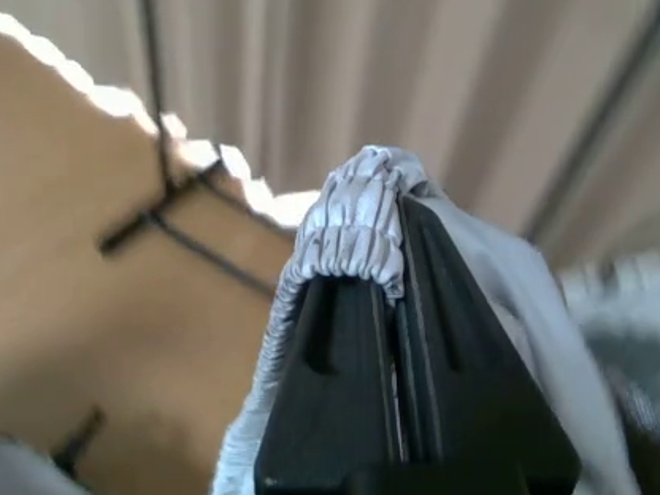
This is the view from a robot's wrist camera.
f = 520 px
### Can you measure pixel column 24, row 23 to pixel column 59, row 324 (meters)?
roughly 0.984 m

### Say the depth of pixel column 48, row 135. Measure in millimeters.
I'd say 1362 mm.

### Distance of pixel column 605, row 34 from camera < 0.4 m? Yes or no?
No

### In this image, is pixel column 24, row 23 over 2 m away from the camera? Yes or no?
No

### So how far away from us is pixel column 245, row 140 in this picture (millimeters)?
I'd estimate 1202 mm.

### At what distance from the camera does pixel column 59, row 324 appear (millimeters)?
That's 1012 mm.

